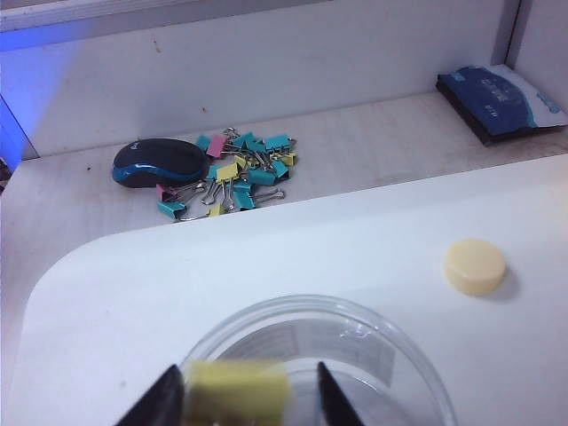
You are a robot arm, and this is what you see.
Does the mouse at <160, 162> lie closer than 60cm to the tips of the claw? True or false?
true
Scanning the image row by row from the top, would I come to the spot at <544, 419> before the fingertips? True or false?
false
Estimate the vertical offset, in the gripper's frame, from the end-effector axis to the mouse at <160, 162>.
9.1cm down
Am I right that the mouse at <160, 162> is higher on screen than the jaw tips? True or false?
true
